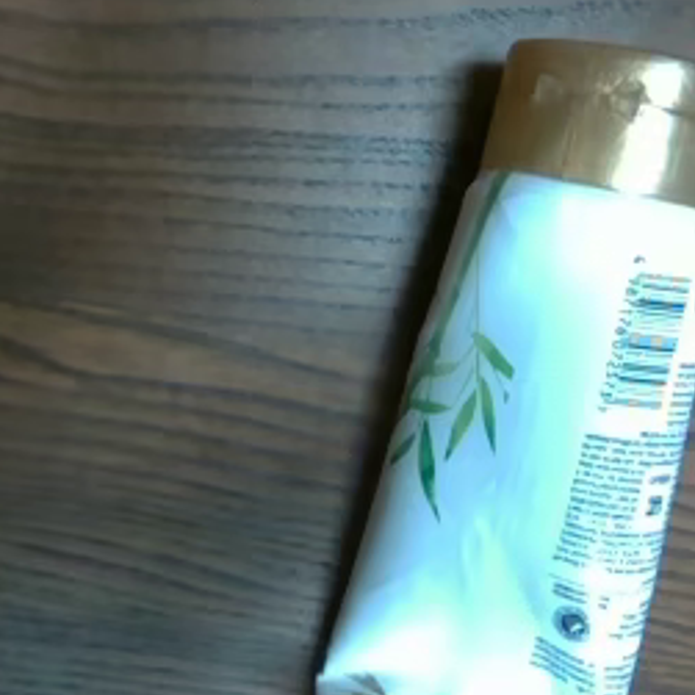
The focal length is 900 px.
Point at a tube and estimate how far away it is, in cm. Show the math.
Position in the image: (480, 671)
Endpoints: (399, 423), (667, 503)
Apparent size = √((667 − 399)² + (503 − 423)²) = 280 px
True size ≈ 5.7 cm
Distance = focal length × true size / apparent size = 900 × 5.7 / 280 = 18.3 cm
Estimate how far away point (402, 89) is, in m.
0.201
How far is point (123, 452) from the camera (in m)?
0.209
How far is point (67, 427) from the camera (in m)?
0.206
